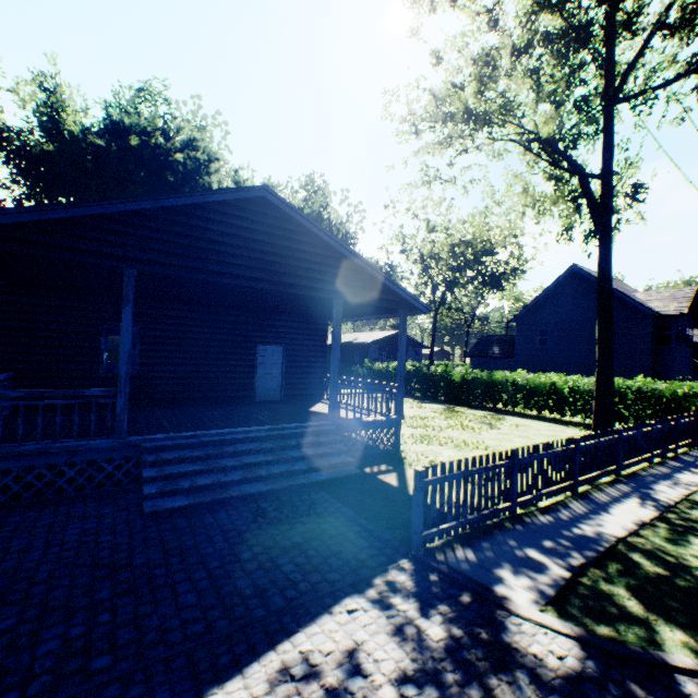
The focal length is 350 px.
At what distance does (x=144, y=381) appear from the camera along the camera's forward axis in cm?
1151

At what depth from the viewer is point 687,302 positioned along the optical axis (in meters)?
24.2

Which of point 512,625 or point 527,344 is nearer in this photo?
point 512,625

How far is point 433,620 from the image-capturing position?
12.7 ft

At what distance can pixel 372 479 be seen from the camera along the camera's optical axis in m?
8.35

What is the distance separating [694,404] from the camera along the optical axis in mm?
14062

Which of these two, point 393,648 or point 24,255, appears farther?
point 24,255

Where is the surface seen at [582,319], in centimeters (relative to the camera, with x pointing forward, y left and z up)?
(2864, -1920, 246)

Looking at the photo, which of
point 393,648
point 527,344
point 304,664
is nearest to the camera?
point 304,664

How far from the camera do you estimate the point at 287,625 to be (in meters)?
3.75

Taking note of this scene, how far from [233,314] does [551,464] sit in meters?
11.0

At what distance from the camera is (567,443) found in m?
7.93

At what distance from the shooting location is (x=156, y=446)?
23.0 ft

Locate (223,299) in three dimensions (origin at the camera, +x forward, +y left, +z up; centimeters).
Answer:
(1071, 387, 152)

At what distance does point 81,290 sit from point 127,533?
7.90 meters

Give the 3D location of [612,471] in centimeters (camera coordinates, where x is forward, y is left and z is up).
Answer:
(929, -701, -327)

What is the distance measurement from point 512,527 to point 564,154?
1844 centimetres

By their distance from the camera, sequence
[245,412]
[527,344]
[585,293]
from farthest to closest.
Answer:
1. [527,344]
2. [585,293]
3. [245,412]

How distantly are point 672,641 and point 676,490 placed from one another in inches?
250

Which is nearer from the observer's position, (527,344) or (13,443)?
(13,443)

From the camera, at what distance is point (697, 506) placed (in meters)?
7.28

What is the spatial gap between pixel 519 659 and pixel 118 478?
8040 mm

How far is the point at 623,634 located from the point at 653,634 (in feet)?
1.13
